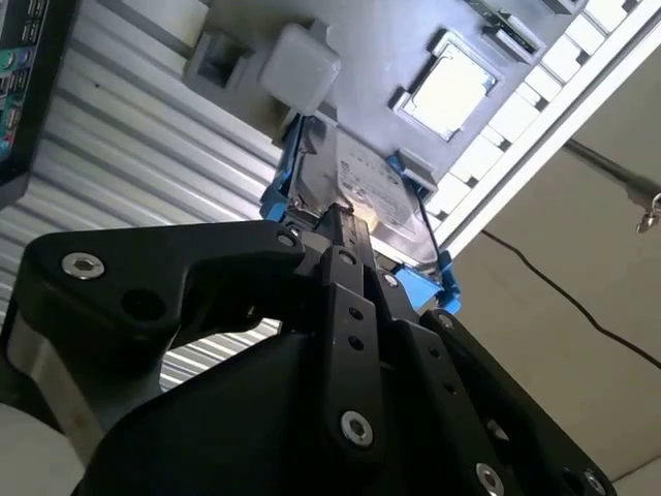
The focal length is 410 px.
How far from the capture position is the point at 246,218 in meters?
0.382

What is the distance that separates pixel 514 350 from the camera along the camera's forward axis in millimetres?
1656

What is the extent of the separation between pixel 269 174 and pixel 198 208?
0.241 feet

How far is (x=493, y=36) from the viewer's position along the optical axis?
27.7 centimetres

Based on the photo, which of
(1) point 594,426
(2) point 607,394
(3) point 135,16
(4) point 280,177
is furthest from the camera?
(1) point 594,426

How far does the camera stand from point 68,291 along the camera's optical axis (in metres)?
0.063

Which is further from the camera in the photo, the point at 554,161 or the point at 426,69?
the point at 554,161

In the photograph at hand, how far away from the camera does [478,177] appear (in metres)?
0.356

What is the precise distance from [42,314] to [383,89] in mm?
291

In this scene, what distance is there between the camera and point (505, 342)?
1629 mm

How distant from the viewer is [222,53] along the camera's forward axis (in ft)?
0.939

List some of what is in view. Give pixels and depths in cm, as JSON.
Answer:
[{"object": "disk", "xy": [363, 187], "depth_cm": 25.2}]

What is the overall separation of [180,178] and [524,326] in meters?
1.554

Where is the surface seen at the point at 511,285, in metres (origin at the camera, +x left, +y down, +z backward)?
(-0.655, 0.124, -1.471)

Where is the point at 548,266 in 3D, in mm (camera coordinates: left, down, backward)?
(-768, 51, -1427)

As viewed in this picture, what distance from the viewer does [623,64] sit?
1.011 feet

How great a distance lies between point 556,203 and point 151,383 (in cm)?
144.6

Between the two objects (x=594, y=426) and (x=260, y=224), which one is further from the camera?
(x=594, y=426)
